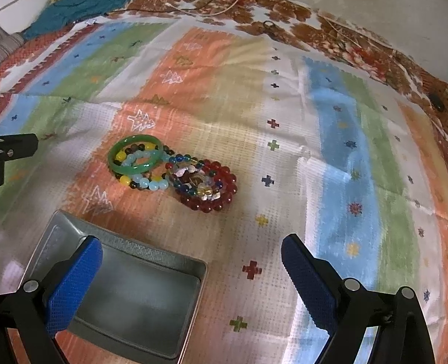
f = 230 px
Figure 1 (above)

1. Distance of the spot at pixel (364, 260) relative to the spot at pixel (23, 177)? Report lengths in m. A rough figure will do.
They're about 0.47 metres apart.
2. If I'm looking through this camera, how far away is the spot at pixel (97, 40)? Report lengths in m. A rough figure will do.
Its depth is about 0.43 metres.
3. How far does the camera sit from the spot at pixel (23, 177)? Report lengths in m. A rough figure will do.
It's 0.22 metres away.
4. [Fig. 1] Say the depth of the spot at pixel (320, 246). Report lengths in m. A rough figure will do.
I'd estimate 0.25 metres.
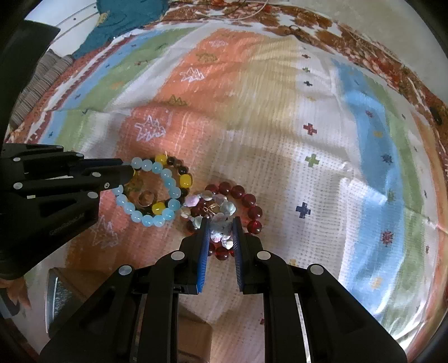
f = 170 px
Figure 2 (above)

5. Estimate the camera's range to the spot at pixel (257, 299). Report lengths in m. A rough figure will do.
The spot at pixel (257, 299) sits about 0.12 metres away.
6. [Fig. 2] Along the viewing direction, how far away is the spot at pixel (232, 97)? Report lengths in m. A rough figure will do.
Maybe 0.21 metres.
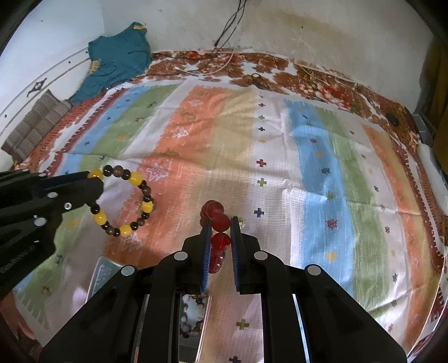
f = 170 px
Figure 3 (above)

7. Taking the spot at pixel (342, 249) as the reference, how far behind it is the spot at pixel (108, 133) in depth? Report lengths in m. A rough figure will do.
0.15 metres farther.
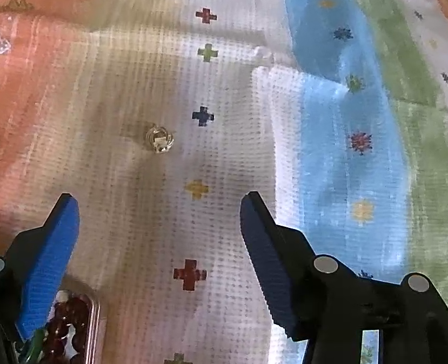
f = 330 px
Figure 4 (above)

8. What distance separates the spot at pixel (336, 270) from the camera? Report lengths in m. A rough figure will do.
Roughly 0.08 metres.
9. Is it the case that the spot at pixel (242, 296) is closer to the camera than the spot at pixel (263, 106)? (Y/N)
Y
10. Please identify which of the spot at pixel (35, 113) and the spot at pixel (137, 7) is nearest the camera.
The spot at pixel (35, 113).
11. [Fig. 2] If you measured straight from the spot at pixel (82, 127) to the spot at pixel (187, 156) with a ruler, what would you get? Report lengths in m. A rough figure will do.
Around 0.19 metres.
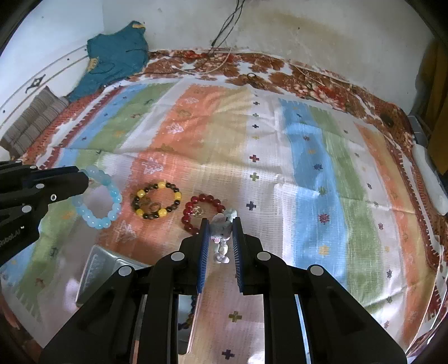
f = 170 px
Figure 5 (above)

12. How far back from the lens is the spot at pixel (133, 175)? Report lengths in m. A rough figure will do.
0.29 metres from the camera.
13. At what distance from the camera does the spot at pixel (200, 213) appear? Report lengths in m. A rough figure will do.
It's roughly 0.26 metres from the lens.
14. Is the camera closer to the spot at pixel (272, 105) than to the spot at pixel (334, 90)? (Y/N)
Y
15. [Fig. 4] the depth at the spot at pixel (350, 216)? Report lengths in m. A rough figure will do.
0.25 metres.
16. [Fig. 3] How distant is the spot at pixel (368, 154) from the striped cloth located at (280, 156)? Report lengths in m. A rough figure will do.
approx 0.33 metres
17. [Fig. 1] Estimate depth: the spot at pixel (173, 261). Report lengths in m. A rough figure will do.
0.17 metres or so.
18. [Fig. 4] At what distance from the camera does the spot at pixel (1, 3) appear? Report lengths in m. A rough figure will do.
0.23 metres, roughly.
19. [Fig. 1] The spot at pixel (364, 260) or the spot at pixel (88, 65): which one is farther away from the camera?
The spot at pixel (88, 65) lies farther out.
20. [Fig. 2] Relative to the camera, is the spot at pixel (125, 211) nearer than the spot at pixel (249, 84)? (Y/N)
Y
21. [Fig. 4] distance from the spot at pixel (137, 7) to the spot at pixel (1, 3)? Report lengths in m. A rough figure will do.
Approximately 0.14 metres.
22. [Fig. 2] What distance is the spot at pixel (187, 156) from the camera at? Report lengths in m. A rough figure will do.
The spot at pixel (187, 156) sits about 0.18 metres away.
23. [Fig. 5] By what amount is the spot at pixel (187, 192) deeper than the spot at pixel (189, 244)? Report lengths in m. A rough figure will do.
Looks like 0.20 metres.
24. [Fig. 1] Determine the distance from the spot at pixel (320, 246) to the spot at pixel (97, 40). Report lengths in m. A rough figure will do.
Roughly 0.65 metres in a straight line.
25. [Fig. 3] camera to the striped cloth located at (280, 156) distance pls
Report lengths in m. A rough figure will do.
Its depth is about 0.34 metres.
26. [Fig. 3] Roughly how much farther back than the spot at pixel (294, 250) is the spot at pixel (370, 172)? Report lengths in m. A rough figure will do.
Looks like 0.11 metres.
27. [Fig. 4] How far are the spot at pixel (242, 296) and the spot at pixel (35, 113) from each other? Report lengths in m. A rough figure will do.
approx 0.19 metres
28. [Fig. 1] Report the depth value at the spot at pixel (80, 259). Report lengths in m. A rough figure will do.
Close to 0.08 metres.
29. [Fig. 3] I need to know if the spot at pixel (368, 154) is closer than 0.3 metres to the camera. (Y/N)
N
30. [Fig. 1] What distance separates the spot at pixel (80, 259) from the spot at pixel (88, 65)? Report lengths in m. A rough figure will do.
Roughly 0.46 metres.
